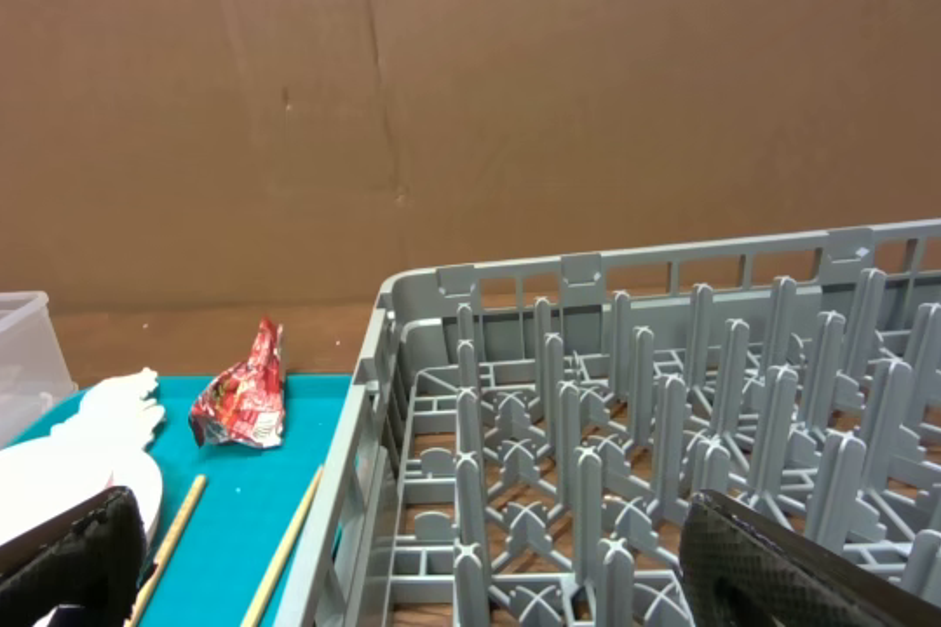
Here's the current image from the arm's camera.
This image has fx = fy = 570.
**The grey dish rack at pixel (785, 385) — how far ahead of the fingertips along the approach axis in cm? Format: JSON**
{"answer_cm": 16.7}

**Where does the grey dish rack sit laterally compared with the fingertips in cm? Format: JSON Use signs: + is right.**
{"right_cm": 18.5}

